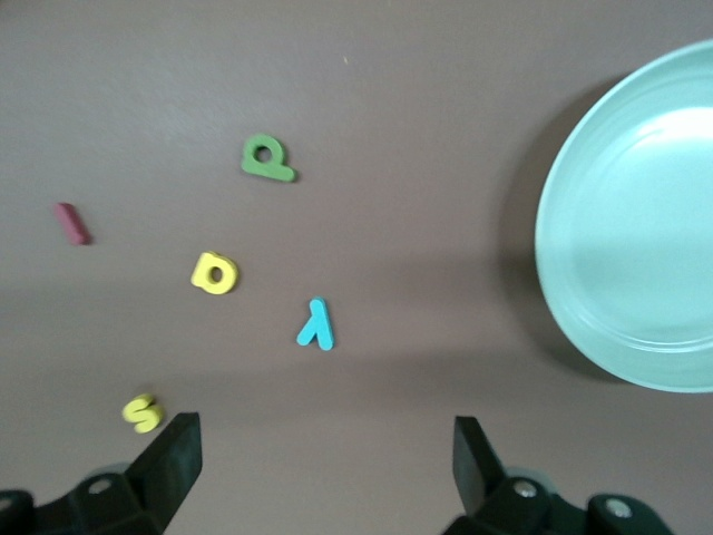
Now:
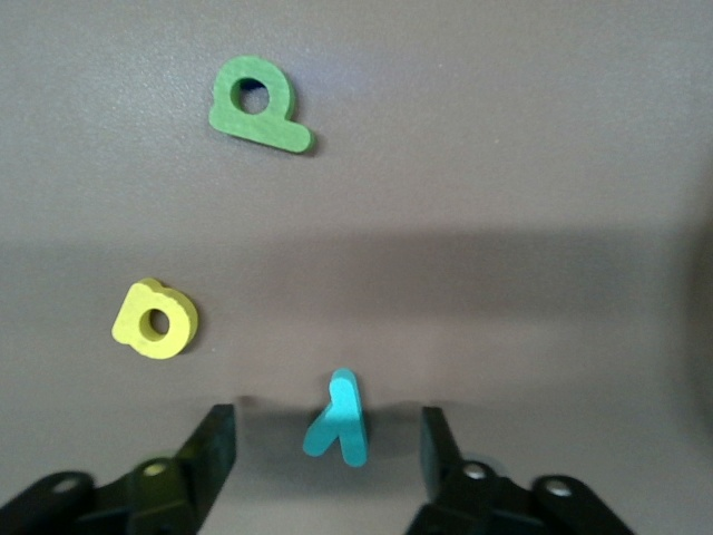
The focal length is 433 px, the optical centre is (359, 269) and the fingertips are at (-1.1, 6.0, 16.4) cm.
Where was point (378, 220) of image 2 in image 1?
[331, 214]
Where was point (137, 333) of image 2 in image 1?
[205, 280]
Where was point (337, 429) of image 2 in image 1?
[315, 329]
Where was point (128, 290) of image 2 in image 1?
[199, 256]
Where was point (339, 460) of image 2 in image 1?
[317, 347]
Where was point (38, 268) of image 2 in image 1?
[149, 247]
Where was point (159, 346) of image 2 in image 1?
[217, 287]
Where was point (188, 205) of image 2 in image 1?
[230, 210]
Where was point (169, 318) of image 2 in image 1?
[223, 271]
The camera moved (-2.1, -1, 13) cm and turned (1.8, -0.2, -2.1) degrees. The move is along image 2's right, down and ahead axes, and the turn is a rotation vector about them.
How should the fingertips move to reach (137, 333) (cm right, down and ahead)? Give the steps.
Match in image 1: (205, 280)
Lens distortion: small
Without the rotation = (205, 280) rotated by (-1.8, 0.2, 2.1) degrees = (206, 288)
Disparity in x = 206 - 137 = 69 px
Pixels from centre = 206 - 359 = -153 px
Depth = (focal length * move right - pixels from centre * move ahead) / disparity = (433 * (-2.1) - (-153) * 13) / 69 = (-909.3 - (-1989)) / 69 = 1079.7 / 69 = 15.6 cm
Right of the camera = (x - centre x) * depth / focal length = (137 - 359) * 15.6 / 433 = -8.0 cm
Down from the camera = (y - centre y) * depth / focal length = (333 - 269) * 15.6 / 433 = 2.3 cm
From the fingertips = (right, down, depth) - fingertips = (-8.0, 2.3, 15.6) - (-1.1, 6.0, 16.4) = (-6.9, -3.7, -0.8) cm
Between the fingers? no
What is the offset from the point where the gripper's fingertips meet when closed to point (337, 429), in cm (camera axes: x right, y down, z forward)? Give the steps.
Match in image 1: (315, 329)
Lens distortion: small
Without the rotation = (315, 329) rotated by (-1.8, 0.2, 2.1) degrees = (314, 341)
Disparity in y = 341 - 429 = -88 px
Pixels from centre = 341 - 269 = 72 px
Depth = (focal length * move down - pixels from centre * move ahead) / disparity = (433 * (-1) - 72 * 13) / (-88) = (-433 - 936) / (-88) = -1369 / (-88) = 15.6 cm
Right of the camera = (x - centre x) * depth / focal length = (337 - 359) * 15.6 / 433 = -0.8 cm
Down from the camera = (y - centre y) * depth / focal length = (429 - 269) * 15.6 / 433 = 5.8 cm
From the fingertips = (right, down, depth) - fingertips = (-0.8, 5.8, 15.6) - (-1.1, 6.0, 16.4) = (0.3, -0.2, -0.8) cm
Between the fingers? yes
